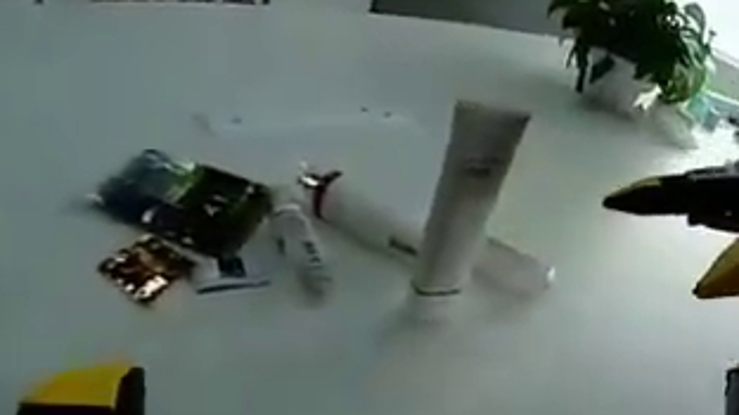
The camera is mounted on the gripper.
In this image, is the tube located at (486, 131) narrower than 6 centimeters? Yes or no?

yes

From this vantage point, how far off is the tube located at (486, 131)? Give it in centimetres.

32.0

